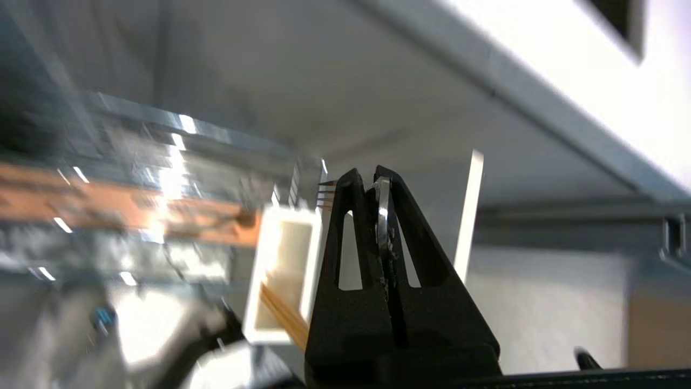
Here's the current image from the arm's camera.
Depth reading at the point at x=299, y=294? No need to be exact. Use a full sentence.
The estimated depth of the point at x=299, y=294 from the camera is 41cm.

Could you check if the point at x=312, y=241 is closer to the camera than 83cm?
Yes.

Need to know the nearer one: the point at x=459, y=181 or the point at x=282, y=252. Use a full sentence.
Of the point at x=459, y=181 and the point at x=282, y=252, the shallower in depth is the point at x=459, y=181.

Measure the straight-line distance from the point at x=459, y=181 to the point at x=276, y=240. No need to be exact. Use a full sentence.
Going straight from the point at x=459, y=181 to the point at x=276, y=240 covers 21cm.

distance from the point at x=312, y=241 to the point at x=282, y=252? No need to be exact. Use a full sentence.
As the crow flies, the point at x=312, y=241 to the point at x=282, y=252 is 4cm.

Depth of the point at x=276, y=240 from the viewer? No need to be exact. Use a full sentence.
The depth of the point at x=276, y=240 is 40cm.

